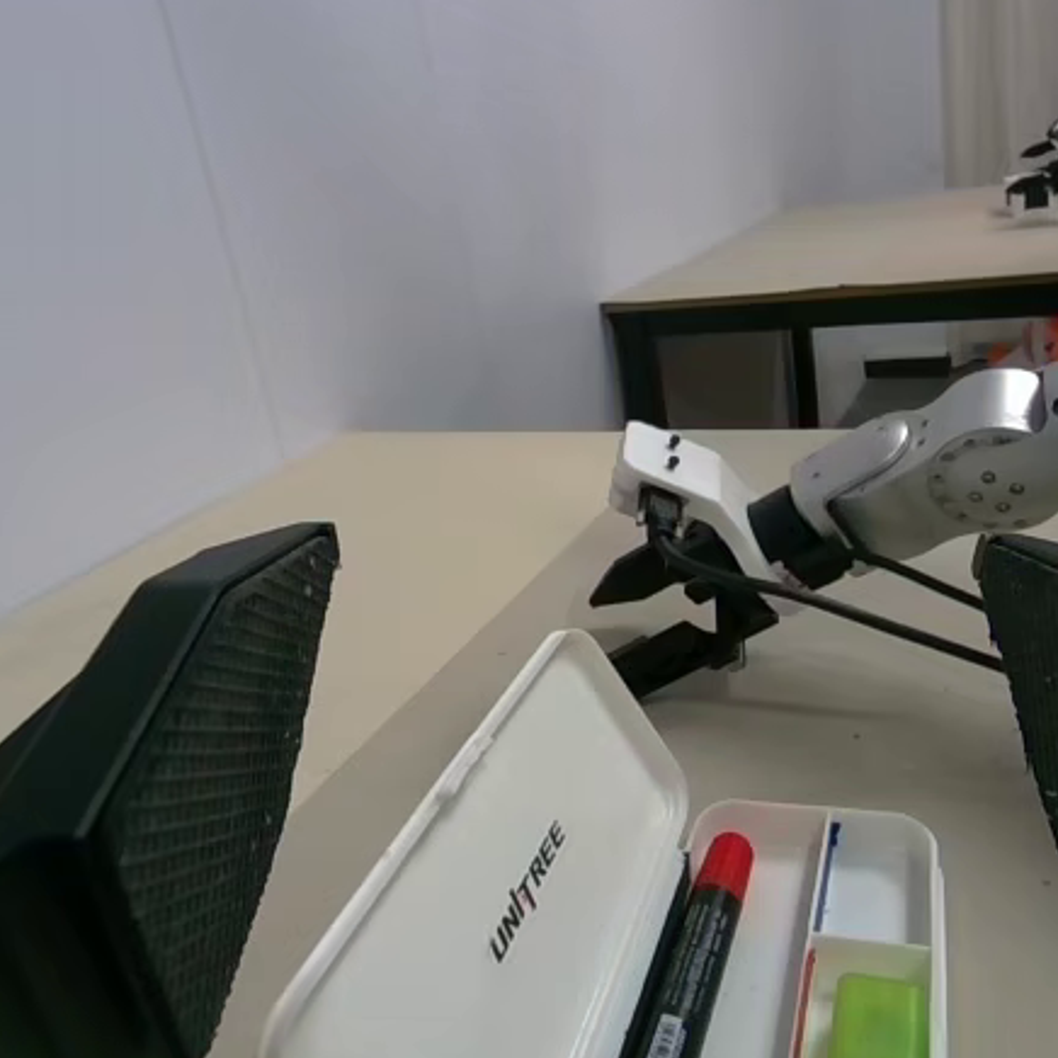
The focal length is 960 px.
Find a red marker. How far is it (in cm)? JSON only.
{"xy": [673, 1037], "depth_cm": 26.6}
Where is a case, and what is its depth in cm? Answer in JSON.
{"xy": [493, 945], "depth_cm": 25.1}
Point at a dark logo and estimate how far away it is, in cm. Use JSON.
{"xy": [522, 896], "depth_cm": 26.8}
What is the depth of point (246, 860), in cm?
7.8
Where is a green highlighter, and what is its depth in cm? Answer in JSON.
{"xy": [882, 1013], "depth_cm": 26.8}
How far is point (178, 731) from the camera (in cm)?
6.6
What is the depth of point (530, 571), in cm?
61.8
